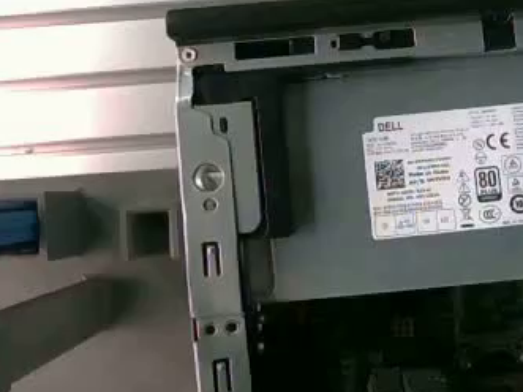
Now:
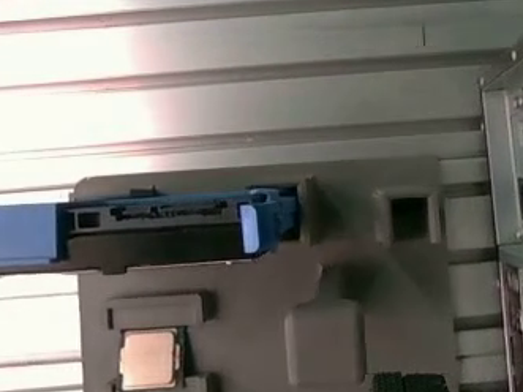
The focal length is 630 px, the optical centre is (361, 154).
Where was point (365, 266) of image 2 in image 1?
[130, 278]
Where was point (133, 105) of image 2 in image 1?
out of view
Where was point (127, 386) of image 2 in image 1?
out of view
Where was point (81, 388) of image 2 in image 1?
out of view
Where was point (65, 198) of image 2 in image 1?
out of view
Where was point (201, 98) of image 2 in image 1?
out of view
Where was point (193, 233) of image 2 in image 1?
out of view
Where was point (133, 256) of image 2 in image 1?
out of view
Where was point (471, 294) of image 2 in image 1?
hidden
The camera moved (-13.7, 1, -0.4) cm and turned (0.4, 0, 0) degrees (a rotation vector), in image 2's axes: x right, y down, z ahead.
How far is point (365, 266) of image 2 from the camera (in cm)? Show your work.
In image 1: (130, 278)
Lens distortion: small
Corrected for the turn = (130, 278) rotated by (-0.4, 0, 0) degrees = (130, 283)
Parallax in x = 130 - 365 = -235 px
Pixels from centre = 130 - 361 = -231 px
Depth = (focal length * move right - pixels from centre * move ahead) / parallax = (630 * (-13.7) - (-231) * (-0.4)) / (-235) = (-8631 - 92.4) / (-235) = -8723.4 / (-235) = 37.1 cm
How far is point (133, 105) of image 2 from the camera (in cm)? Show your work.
In image 1: out of view, so can't triangulate
Depth by eye: about 37.7 cm
